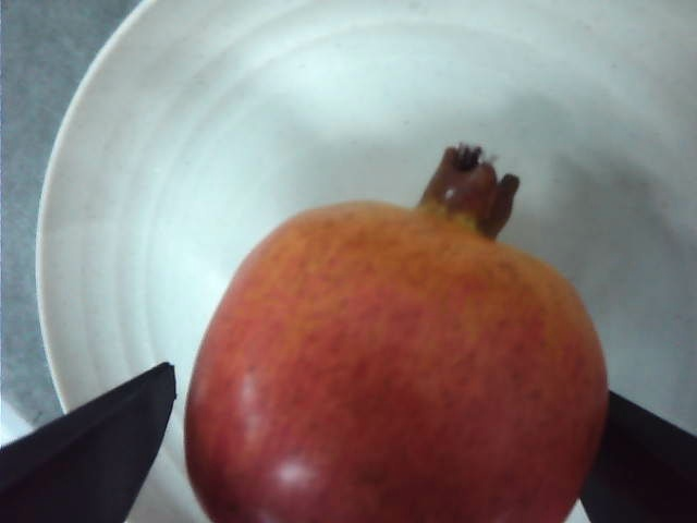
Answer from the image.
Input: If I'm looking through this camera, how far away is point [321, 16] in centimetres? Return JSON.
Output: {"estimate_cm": 12.7}
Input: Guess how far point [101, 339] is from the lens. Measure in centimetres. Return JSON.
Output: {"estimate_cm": 15.4}
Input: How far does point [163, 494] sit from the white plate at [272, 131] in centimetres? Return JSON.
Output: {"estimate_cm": 12.0}
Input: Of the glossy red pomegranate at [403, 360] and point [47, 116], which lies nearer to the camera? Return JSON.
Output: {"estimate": "glossy red pomegranate at [403, 360]"}
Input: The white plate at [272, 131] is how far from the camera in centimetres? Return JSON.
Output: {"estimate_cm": 13.8}
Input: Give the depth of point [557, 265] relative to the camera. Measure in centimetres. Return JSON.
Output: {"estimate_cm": 12.2}
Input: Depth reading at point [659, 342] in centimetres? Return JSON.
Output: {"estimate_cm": 11.8}
